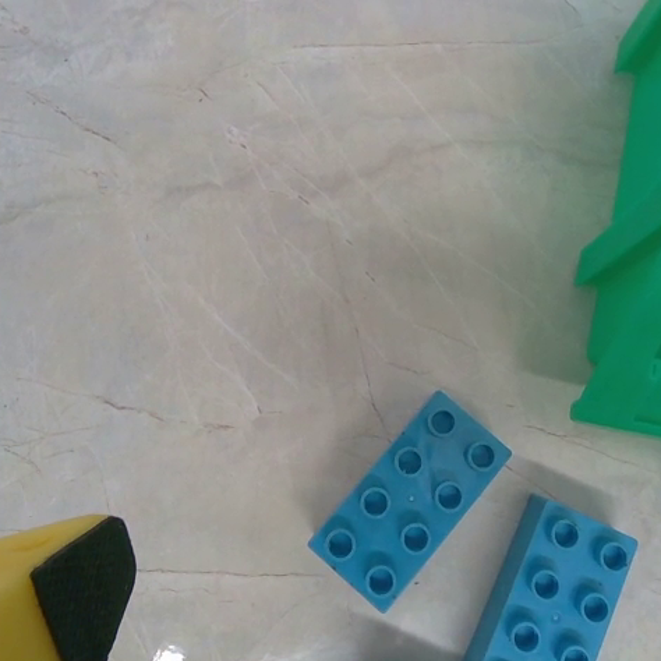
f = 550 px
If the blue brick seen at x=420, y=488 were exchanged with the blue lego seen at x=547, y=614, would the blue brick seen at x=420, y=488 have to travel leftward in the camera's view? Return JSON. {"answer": "no"}
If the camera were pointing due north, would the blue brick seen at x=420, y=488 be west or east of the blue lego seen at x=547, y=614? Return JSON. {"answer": "west"}
